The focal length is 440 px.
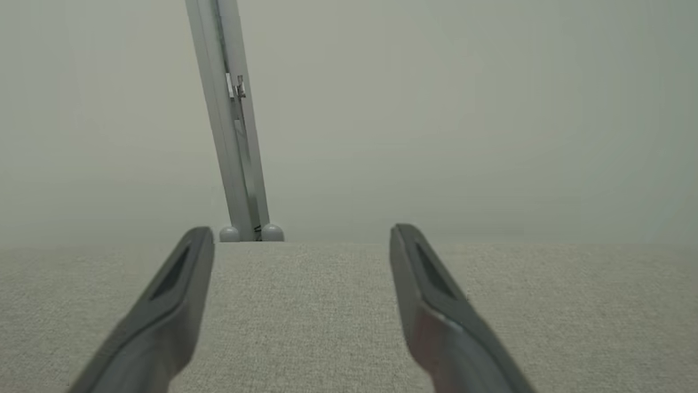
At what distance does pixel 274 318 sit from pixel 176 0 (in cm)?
51.0

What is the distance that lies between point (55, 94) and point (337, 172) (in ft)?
1.608

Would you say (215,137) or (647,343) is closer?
(647,343)

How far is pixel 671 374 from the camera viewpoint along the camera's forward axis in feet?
0.924

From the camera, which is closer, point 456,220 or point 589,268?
point 589,268

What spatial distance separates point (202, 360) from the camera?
0.285 metres

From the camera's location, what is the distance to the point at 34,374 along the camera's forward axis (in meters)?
0.275

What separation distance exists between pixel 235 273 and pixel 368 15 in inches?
15.99

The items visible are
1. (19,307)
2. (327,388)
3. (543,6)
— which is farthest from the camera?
(543,6)

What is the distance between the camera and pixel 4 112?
2.280 feet

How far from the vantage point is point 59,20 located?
62.6 centimetres

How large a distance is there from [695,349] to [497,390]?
0.314 metres

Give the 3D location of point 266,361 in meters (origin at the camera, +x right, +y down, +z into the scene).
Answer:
(-0.055, 0.110, 0.286)

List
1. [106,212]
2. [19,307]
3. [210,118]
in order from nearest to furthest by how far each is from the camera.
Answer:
[19,307] < [210,118] < [106,212]

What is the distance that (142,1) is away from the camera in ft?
2.005

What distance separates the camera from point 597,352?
0.975 ft

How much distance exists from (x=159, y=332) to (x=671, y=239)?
807 millimetres

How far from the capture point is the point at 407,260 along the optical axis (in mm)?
96

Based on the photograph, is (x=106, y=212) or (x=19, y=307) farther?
(x=106, y=212)

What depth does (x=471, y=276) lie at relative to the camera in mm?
387

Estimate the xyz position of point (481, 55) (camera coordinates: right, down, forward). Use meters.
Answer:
(0.176, -0.190, 0.618)

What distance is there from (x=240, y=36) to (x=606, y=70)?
503 mm

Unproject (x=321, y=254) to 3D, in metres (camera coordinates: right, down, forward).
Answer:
(-0.028, 0.058, 0.432)
